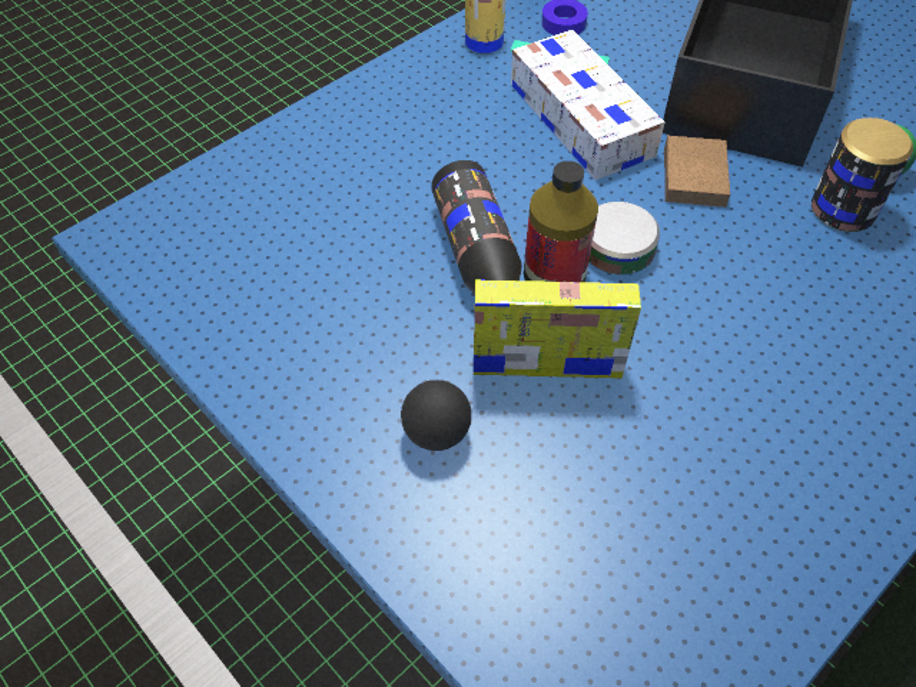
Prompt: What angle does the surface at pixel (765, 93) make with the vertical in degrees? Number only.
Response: 0

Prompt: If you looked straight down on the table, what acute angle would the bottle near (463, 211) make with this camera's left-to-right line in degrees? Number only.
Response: 75

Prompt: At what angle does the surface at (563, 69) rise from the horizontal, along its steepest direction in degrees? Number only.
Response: 0

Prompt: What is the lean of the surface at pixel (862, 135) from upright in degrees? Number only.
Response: 90

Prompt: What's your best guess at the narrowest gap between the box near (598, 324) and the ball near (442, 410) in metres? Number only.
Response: 0.04

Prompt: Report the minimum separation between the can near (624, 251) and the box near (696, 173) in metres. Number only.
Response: 0.05

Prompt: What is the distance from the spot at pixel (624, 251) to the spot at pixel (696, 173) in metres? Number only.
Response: 0.17

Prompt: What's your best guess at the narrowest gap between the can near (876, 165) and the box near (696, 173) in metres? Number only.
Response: 0.10

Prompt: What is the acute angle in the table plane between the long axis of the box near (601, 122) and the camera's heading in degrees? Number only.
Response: 28

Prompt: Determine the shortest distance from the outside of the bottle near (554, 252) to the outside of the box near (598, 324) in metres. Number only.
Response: 0.07

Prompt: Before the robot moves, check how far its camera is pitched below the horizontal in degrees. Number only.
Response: 54

